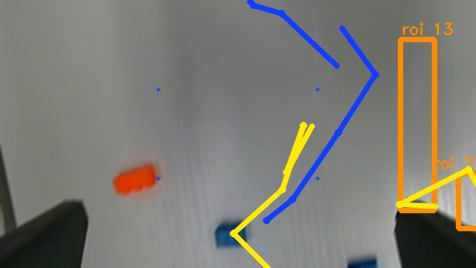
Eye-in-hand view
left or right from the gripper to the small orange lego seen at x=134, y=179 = left
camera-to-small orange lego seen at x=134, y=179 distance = 29.6 cm
